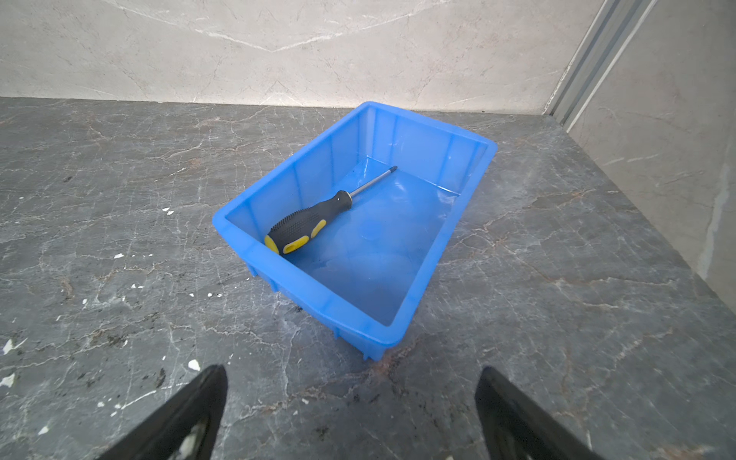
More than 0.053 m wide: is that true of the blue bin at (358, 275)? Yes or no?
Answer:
yes
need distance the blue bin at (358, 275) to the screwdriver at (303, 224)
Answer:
That's roughly 0.059 m.
